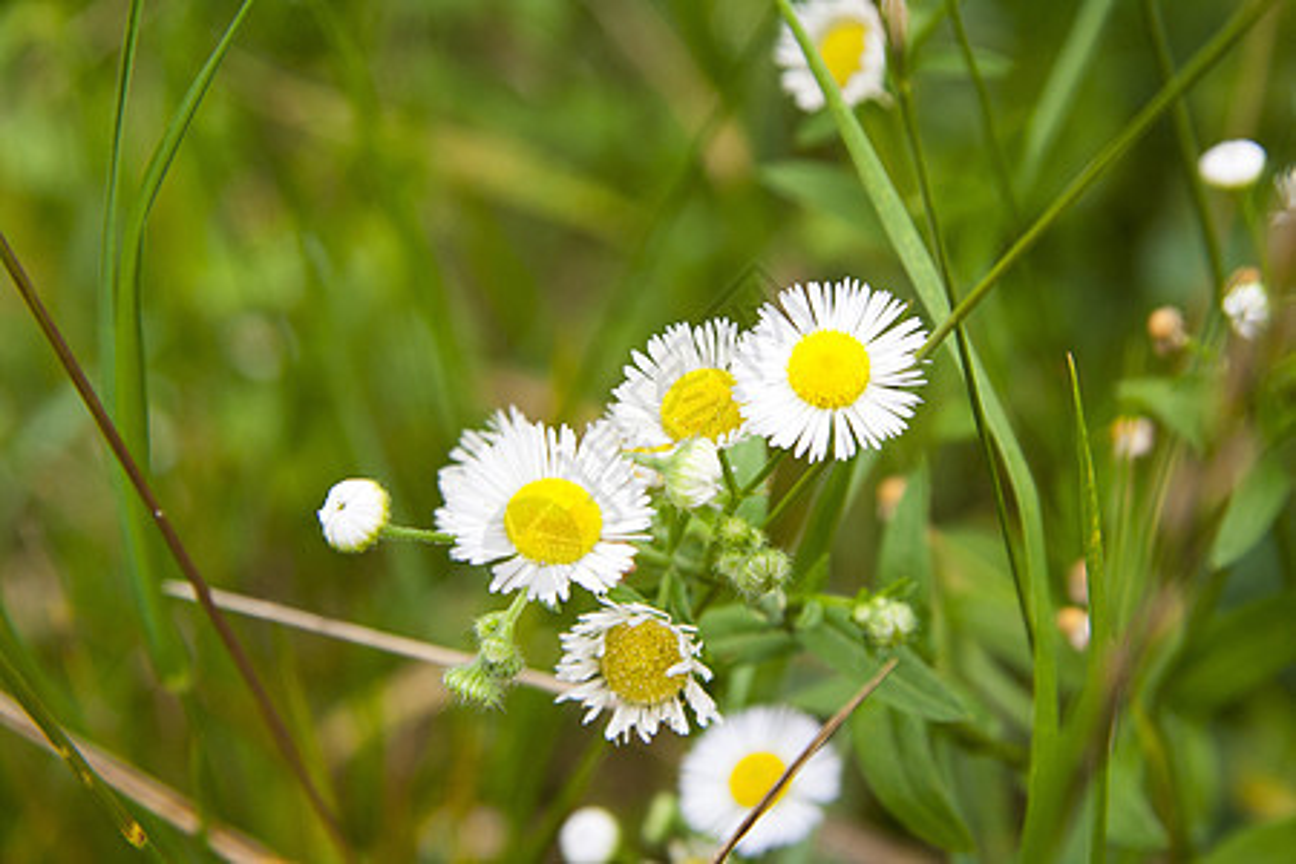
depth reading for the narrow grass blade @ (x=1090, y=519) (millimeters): 155
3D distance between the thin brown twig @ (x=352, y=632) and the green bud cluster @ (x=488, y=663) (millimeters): 40
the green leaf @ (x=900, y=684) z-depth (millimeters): 168
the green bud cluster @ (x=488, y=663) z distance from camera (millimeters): 157
